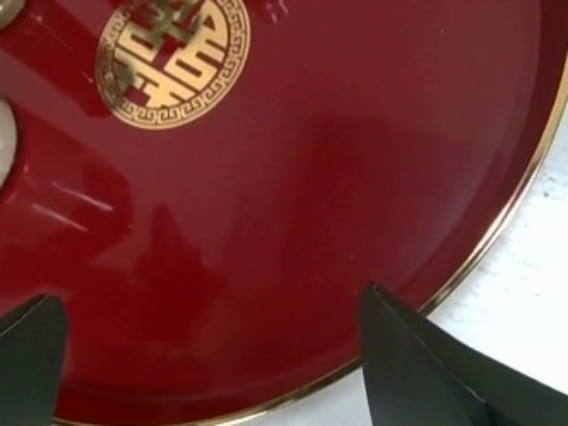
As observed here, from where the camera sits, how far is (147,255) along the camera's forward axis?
254 millimetres

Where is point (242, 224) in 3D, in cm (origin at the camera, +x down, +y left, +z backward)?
(0.4, 1.6, -24.5)

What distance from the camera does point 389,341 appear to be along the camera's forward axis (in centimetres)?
12.3

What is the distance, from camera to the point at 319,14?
0.258 metres

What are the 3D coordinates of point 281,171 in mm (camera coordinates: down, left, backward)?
(-15, 1, -246)

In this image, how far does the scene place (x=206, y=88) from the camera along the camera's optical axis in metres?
0.265

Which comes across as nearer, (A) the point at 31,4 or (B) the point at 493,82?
(B) the point at 493,82

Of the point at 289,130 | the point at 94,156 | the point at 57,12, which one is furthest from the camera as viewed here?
the point at 57,12

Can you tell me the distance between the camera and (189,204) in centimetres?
25.3

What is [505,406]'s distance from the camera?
84 mm

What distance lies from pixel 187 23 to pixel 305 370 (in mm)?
148

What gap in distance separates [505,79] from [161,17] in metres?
0.139

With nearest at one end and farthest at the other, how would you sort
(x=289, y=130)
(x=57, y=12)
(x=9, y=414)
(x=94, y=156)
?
(x=9, y=414)
(x=289, y=130)
(x=94, y=156)
(x=57, y=12)

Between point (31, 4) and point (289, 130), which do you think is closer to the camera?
point (289, 130)

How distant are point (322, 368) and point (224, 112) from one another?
0.106m

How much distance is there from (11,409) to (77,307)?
0.494ft

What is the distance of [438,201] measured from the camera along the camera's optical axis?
0.226m

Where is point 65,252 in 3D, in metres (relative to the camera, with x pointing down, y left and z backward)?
(0.016, 0.088, -0.265)

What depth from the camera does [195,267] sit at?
0.808 ft

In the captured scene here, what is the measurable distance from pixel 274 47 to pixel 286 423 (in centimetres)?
13.9

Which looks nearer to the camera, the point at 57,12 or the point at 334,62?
the point at 334,62

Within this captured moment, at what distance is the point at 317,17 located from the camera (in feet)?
0.846

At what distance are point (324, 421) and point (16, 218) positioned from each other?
0.498ft
